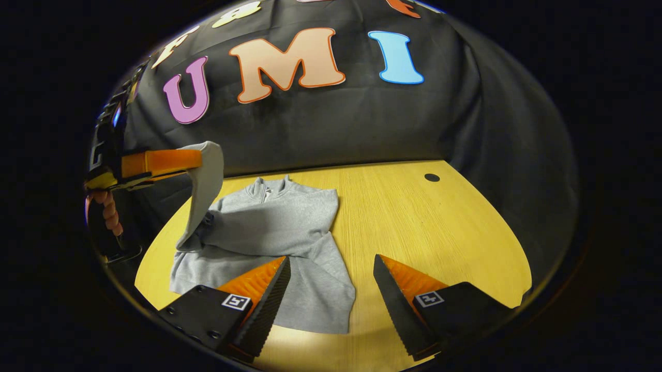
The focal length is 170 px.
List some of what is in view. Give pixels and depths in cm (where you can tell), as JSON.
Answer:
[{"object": "raised sleeve", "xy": [204, 190]}, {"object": "grey garment", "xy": [280, 228], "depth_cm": 33.6}, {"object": "booth wall", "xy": [321, 129], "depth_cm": 52.8}, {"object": "wooden counter", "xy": [440, 228], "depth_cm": 30.6}]

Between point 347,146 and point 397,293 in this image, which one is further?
point 347,146

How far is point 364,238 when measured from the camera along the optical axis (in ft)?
1.053

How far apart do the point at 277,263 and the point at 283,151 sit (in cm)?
51.6

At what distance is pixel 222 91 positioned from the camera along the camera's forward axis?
381 millimetres

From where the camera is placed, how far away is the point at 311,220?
1.155ft

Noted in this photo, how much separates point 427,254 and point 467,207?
22.3 cm

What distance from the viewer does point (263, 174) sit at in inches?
24.63

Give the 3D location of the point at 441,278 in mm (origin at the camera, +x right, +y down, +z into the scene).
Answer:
(196, 177, 207)

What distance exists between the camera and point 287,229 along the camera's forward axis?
32.8 centimetres

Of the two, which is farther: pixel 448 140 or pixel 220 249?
pixel 448 140

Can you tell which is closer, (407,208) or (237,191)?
(407,208)

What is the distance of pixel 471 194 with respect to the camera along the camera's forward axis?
0.379 metres

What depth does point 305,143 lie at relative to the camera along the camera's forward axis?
55.7 cm

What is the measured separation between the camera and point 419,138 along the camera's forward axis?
54.7 centimetres

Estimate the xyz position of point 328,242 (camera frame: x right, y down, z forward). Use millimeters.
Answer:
(-5, 111, 297)

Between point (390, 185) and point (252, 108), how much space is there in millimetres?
535

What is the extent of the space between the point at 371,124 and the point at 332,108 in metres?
0.146
